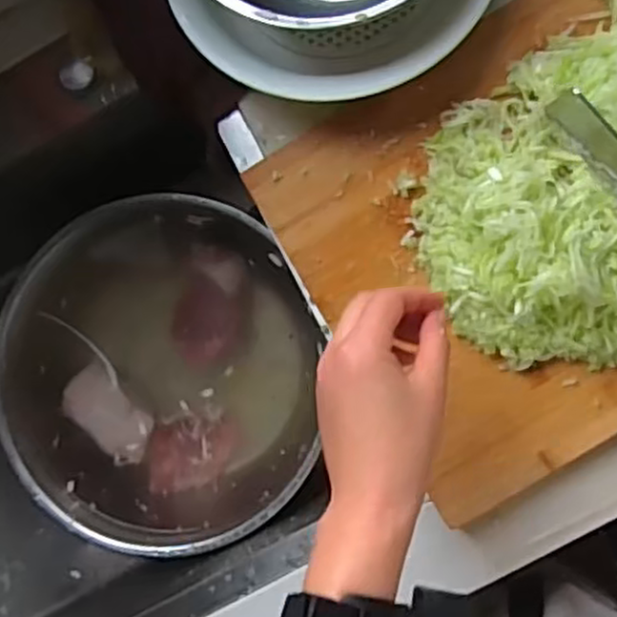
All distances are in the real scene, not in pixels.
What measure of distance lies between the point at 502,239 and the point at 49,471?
1.531 ft

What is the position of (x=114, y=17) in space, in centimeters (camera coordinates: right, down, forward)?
(-14.2, -21.6, 55.1)

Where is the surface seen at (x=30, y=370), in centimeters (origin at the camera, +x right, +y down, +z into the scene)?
(-25.1, 5.5, 71.1)

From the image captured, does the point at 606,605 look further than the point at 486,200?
Yes

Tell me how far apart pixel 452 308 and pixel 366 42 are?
0.659ft

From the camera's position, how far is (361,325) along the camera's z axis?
1.280ft

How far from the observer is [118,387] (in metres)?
0.74

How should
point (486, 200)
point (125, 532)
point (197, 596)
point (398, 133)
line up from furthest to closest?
point (125, 532) > point (197, 596) > point (398, 133) > point (486, 200)

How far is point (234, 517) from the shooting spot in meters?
0.69

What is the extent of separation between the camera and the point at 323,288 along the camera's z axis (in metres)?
0.53

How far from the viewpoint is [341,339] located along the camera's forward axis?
1.284ft

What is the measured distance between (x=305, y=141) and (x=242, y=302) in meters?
0.22

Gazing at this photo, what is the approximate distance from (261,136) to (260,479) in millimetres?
304

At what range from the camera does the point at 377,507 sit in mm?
366

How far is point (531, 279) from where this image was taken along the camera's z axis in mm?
461

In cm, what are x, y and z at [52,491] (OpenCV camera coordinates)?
(-22.3, 16.1, 69.4)

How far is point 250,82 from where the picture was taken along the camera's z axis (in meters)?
0.51

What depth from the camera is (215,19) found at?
518 millimetres

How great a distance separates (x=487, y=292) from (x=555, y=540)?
18.8 centimetres

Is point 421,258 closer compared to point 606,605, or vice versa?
point 421,258

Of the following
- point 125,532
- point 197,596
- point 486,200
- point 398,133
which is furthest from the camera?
point 125,532

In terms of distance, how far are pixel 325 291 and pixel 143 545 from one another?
0.30 meters

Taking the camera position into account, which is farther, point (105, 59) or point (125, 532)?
point (125, 532)
